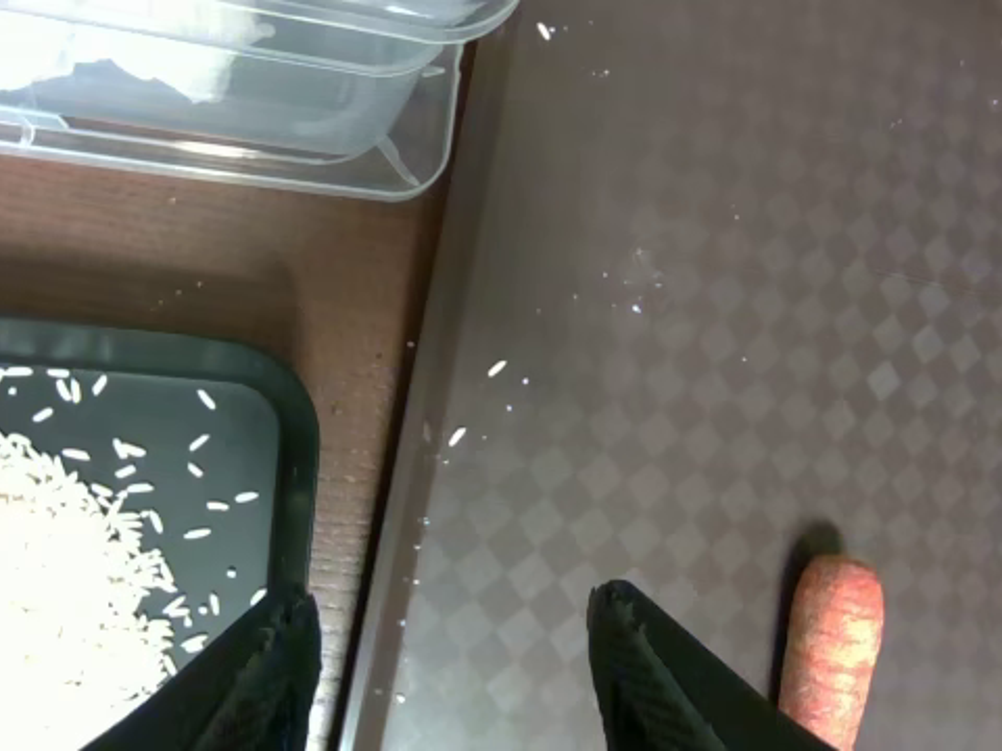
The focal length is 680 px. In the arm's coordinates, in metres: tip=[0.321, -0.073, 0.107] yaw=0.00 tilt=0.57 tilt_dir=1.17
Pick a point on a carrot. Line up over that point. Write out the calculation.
Carrot: at (833, 639)
Spot straight below the gripper: (352, 509)
Error right in the picture ≈ 0.152 m
Error up in the picture ≈ -0.043 m
Picture right, in the arm's axes = (cos(yaw), sin(yaw)) = (cos(0.00), sin(0.00)) = (1.000, 0.000)
Picture up, in the arm's axes = (-sin(yaw), cos(yaw)) = (0.000, 1.000)
Move = error right · picture right + error up · picture up = 0.152 · (1.000, 0.000) + (-0.043) · (0.000, 1.000) = (0.152, -0.043) m
Target = tip + move = (0.321, -0.073) + (0.152, -0.043) = (0.473, -0.116) m
Distance to move = √(0.152² + (-0.043)²) = 0.158 m
Already lined up (within 0.02 m)? 0.158 ≥ 0.02, so no
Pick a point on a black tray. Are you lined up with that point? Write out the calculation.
Black tray: at (147, 409)
Spot straight below the gripper: (352, 509)
Error right in the picture ≈ -0.059 m
Error up in the picture ≈ 0.030 m
Picture right, in the arm's axes = (cos(yaw), sin(yaw)) = (cos(0.00), sin(0.00)) = (1.000, 0.000)
Picture up, in the arm's axes = (-sin(yaw), cos(yaw)) = (0.000, 1.000)
Move = error right · picture right + error up · picture up = -0.059 · (1.000, 0.000) + 0.030 · (0.000, 1.000) = (-0.059, 0.030) m
Target = tip + move = (0.321, -0.073) + (-0.059, 0.030) = (0.262, -0.043) m
Distance to move = √((-0.059)² + 0.030²) = 0.066 m
Lined up (within 0.02 m)? 0.066 ≥ 0.02, so no
